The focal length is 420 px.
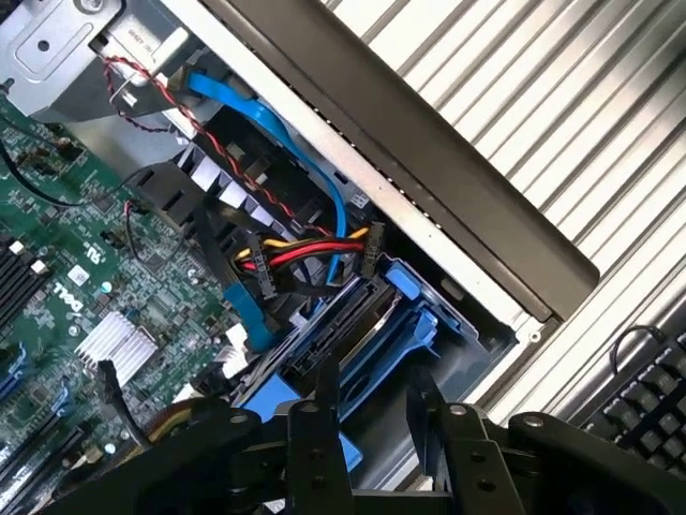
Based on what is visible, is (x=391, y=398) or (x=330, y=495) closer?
(x=330, y=495)

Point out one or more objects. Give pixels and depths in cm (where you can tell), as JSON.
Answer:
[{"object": "keyboard", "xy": [643, 412], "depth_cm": 31.7}, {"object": "blue data cable", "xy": [280, 129]}]

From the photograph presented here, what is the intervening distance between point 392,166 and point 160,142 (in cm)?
23.1

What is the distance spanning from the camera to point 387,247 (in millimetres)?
190

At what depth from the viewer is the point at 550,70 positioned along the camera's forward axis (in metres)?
0.349

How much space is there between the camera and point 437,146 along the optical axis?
0.172 meters

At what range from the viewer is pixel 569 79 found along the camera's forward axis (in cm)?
35.0

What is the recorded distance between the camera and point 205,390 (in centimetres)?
27.1

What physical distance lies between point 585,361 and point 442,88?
259 millimetres

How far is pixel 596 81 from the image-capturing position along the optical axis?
0.350 m

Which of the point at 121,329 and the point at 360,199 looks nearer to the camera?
the point at 360,199

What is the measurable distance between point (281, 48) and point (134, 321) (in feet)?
0.792

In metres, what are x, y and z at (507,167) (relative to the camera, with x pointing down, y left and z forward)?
(-0.078, -0.137, 0.350)

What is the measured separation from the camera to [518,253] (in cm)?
17.3

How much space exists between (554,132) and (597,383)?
0.215 m

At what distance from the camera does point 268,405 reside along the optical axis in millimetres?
187

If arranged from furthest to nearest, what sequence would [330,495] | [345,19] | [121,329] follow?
[345,19], [121,329], [330,495]

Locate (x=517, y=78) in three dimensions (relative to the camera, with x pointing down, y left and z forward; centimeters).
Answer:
(-15.3, -14.6, 34.9)
